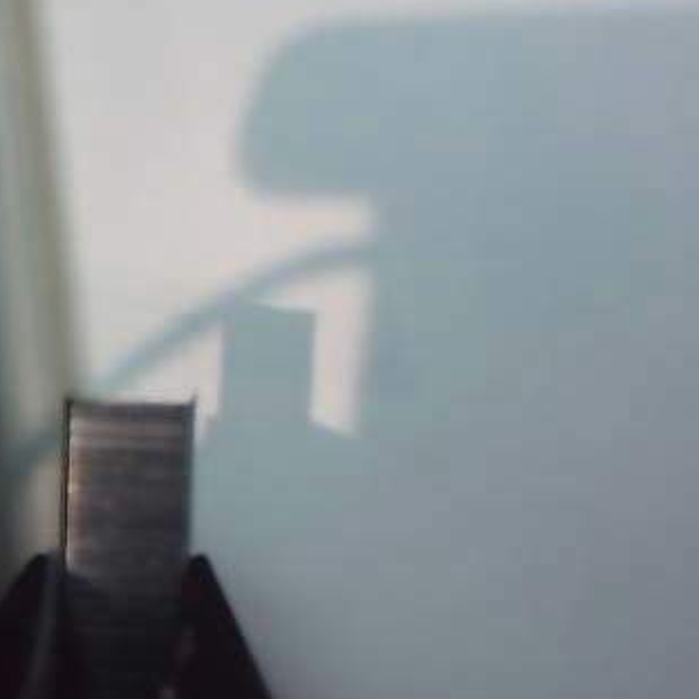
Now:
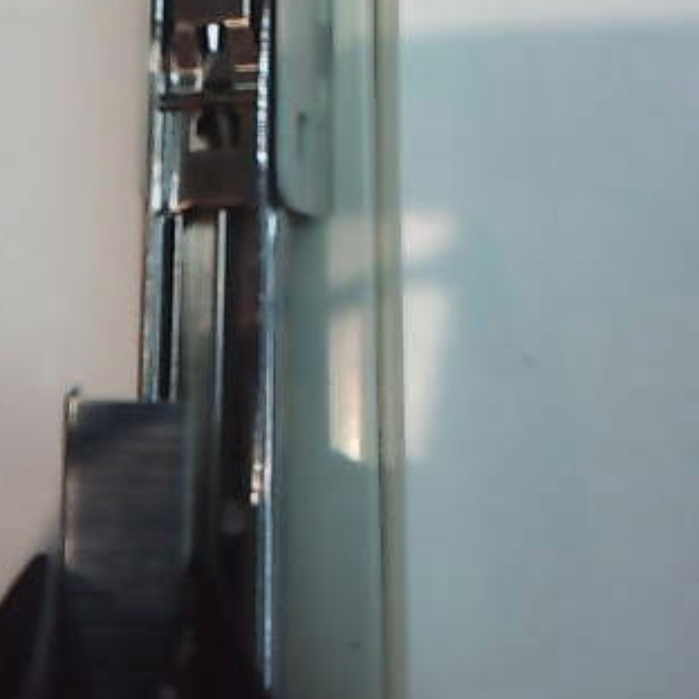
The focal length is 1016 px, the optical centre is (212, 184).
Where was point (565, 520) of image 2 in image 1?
[214, 456]
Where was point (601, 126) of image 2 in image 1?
[220, 98]
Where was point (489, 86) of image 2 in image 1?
[126, 71]
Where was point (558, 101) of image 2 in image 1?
[184, 80]
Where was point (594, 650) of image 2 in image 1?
[245, 570]
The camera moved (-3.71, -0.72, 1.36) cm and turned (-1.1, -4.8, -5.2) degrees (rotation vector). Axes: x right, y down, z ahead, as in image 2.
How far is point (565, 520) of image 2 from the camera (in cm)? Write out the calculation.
In image 1: (214, 456)
Lens distortion: small
Corrected for the turn = (214, 456) rotated by (1.1, 4.8, 5.2) degrees = (275, 439)
Shift in x = 275 − 565 = -290 px
Pixels from centre = 275 − 212 = 63 px
Depth = (focal length × move right − pixels from centre × move ahead) / shift = (1016 × (-3.71) − 63 × 1.36) / (-290) = (-3769.36 − 85.68) / (-290) = -3855.04 / (-290) = 13.3 cm
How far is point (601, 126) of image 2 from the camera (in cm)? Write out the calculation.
In image 1: (220, 98)
Lens distortion: small
Corrected for the turn = (220, 98) rotated by (1.1, 4.8, 5.2) degrees = (314, 83)
Shift in x = 314 − 601 = -287 px
Pixels from centre = 314 − 212 = 102 px
Depth = (focal length × move right − pixels from centre × move ahead) / shift = (1016 × (-3.71) − 102 × 1.36) / (-287) = (-3769.36 − 138.72) / (-287) = -3908.08 / (-287) = 13.6 cm
